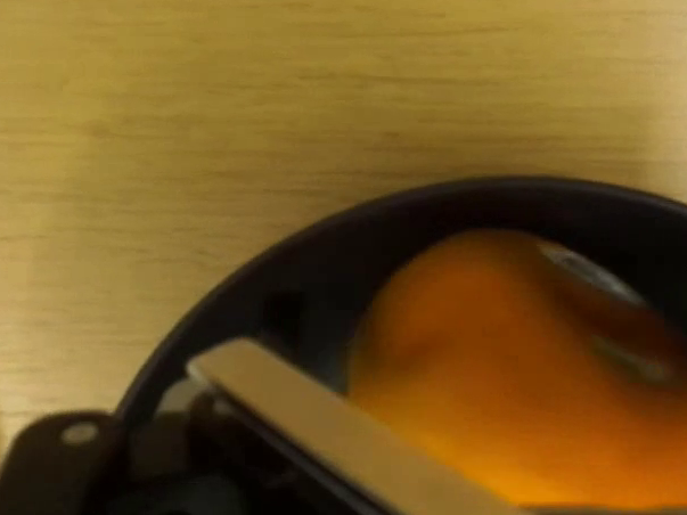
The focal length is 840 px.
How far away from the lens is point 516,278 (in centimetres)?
15.5

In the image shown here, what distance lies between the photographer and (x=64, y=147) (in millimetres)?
209

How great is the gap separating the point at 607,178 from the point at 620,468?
0.08m

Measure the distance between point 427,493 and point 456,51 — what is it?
126 mm

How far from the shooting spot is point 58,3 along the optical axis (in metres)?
0.20

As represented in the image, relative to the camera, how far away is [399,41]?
19.1 cm

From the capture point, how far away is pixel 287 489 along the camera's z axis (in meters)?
0.10

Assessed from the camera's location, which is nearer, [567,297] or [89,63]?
[567,297]

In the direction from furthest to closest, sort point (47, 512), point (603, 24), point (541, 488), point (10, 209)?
point (10, 209), point (603, 24), point (541, 488), point (47, 512)

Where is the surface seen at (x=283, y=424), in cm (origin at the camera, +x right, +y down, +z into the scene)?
(-0.7, 2.1, 10.7)

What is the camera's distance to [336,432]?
10.0 centimetres

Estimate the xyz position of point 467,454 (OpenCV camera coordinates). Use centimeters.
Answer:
(2.1, 3.3, 14.2)

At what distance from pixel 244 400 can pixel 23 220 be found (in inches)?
5.09

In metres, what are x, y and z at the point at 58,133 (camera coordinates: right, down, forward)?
(-0.070, -0.031, 0.208)

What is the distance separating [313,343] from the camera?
0.19 meters

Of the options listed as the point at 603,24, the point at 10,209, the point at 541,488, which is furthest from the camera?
the point at 10,209

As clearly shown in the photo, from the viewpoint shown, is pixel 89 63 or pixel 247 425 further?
pixel 89 63

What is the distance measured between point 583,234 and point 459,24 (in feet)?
0.19

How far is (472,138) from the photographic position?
0.20 m

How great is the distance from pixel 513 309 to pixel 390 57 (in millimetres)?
73

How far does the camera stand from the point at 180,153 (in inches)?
8.14

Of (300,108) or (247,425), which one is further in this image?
(300,108)

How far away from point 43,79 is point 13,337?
73mm
